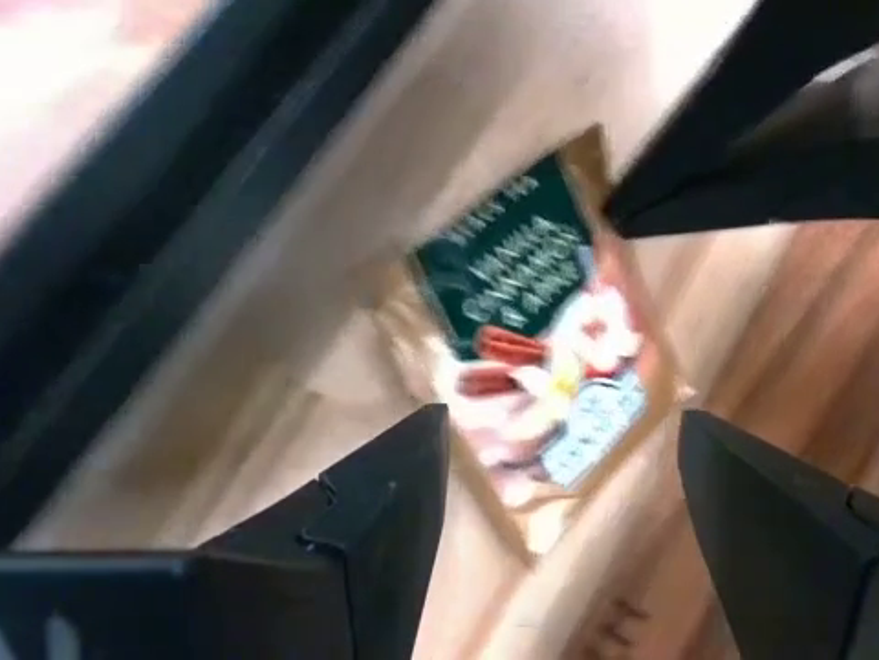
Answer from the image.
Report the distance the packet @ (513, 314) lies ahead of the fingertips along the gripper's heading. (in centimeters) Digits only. 1.8
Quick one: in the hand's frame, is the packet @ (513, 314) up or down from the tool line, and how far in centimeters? up: 1.8
